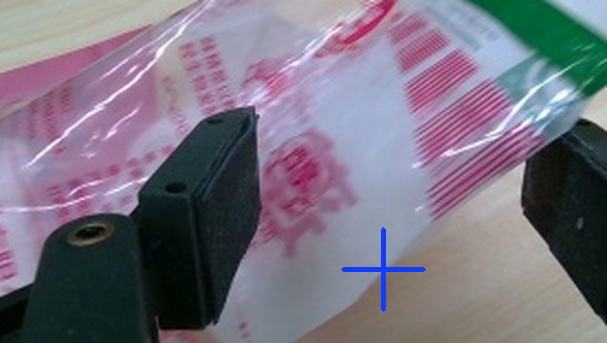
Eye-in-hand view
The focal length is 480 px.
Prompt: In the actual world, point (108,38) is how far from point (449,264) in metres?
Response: 0.191 m.

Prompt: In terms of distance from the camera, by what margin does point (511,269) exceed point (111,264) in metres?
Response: 0.084 m.

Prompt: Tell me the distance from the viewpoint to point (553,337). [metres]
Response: 0.136 m.

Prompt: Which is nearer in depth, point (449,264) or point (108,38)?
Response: Point (449,264).

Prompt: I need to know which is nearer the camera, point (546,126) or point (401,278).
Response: Point (546,126).

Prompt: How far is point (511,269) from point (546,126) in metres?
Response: 0.085 m.

